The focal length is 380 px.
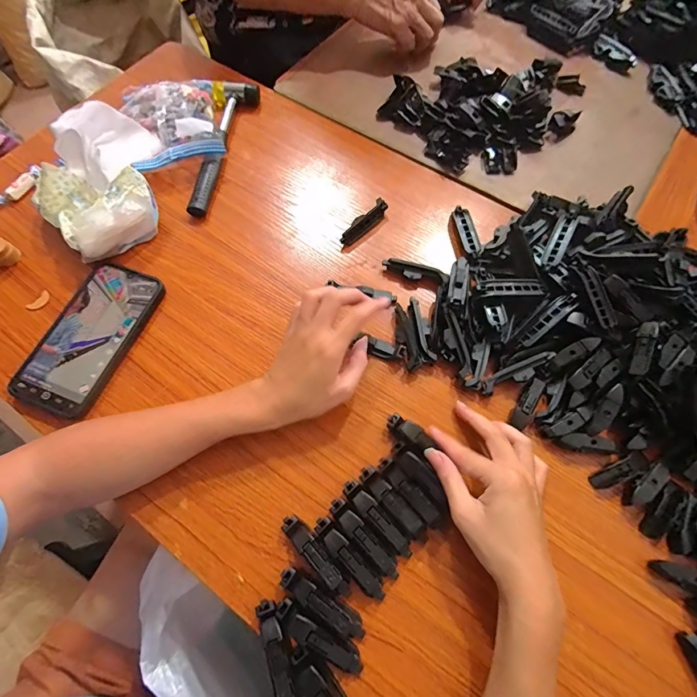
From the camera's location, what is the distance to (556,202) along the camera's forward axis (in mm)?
412

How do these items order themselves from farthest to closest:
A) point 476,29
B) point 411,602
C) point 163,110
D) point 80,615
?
point 476,29
point 163,110
point 80,615
point 411,602

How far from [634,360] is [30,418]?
1.863 feet

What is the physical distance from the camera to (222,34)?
0.739 m

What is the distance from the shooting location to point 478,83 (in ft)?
1.678

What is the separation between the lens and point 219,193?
47.5 centimetres

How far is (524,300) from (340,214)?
23.0 centimetres

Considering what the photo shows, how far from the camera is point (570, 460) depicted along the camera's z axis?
0.350m

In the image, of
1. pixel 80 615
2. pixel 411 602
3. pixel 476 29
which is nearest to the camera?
pixel 411 602

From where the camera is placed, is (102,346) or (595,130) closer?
(102,346)

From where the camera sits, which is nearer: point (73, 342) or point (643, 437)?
point (643, 437)

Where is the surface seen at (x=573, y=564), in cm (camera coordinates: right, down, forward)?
(18.6, 17.9, 31.6)

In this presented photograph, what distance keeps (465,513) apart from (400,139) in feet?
1.517

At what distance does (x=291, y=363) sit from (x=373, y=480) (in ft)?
0.406

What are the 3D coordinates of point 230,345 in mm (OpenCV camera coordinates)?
(-122, -3, 394)

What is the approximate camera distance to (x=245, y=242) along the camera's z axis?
1.467 feet

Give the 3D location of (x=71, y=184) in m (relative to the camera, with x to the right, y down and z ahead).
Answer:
(-0.298, -0.177, 0.409)

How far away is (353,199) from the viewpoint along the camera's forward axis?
0.465 m

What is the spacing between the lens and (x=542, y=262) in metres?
0.391

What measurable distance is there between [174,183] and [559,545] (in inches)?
22.49

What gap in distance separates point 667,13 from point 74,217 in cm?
82.6

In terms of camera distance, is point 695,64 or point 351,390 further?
point 695,64

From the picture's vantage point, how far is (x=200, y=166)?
1.562 feet
